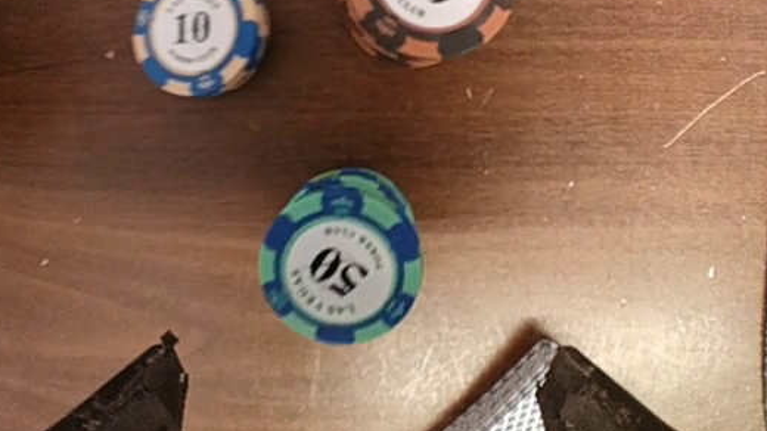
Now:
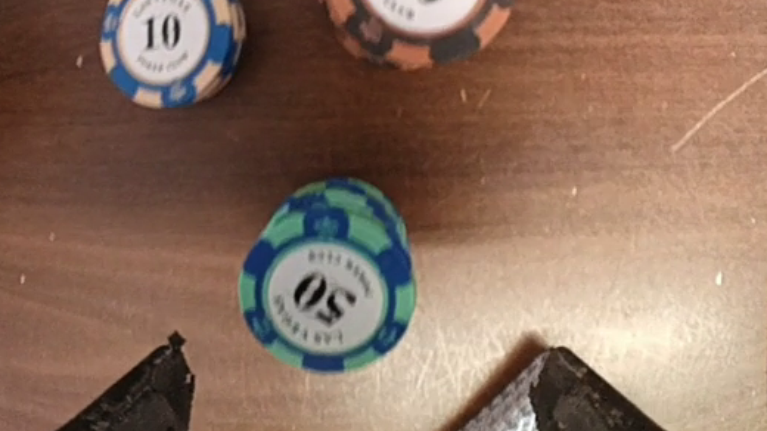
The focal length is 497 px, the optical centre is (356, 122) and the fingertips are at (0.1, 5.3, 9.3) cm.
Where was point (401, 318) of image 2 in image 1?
[409, 291]
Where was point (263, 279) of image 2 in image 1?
[282, 253]
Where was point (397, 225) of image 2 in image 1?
[406, 208]
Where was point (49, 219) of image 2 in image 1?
[74, 203]
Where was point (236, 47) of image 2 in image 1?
[261, 43]
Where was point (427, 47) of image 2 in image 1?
[435, 43]
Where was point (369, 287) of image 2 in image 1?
[380, 260]
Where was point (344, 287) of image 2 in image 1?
[357, 261]
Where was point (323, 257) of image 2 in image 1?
[339, 232]
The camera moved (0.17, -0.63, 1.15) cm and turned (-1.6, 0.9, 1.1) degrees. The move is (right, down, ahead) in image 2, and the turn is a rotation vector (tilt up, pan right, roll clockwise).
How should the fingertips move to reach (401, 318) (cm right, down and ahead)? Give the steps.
Same point in image 1: (409, 291)
Lens distortion: small
Corrected for the turn = (409, 291) rotated by (1.6, -0.9, -1.1) degrees = (404, 274)
Parallax in y = 274 - 318 = -44 px
Pixels from centre = 274 - 122 = 152 px
Depth = (focal length * move down - pixels from centre * move ahead) / parallax = (497 * (-0.63) - 152 * 1.15) / (-44) = (-313.11 - 174.8) / (-44) = -487.91 / (-44) = 11.1 cm
Right of the camera ~ 1.1 cm
Down from the camera ~ 4.6 cm
Offset = (right, down, depth) - fingertips = (1.1, 4.6, 11.1) - (0.1, 5.3, 9.3) = (1.0, -0.7, 1.8) cm
Would closing now pinch that exact spot? no
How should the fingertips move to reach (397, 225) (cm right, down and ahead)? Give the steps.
Same point in image 1: (406, 208)
Lens distortion: small
Corrected for the turn = (406, 208) rotated by (1.6, -0.9, -1.1) degrees = (399, 193)
Parallax in y = 193 - 225 = -32 px
Pixels from centre = 193 - 122 = 71 px
Depth = (focal length * move down - pixels from centre * move ahead) / parallax = (497 * (-0.63) - 71 * 1.15) / (-32) = (-313.11 - 81.65) / (-32) = -394.76 / (-32) = 12.3 cm
Right of the camera = (x - centre x) * depth / focal length = (397 - 356) * 12.3 / 497 = 1.0 cm
Down from the camera = (y - centre y) * depth / focal length = (225 - 122) * 12.3 / 497 = 2.5 cm
Offset = (right, down, depth) - fingertips = (1.0, 2.5, 12.3) - (0.1, 5.3, 9.3) = (0.9, -2.8, 3.0) cm
Would closing now pinch that exact spot? no
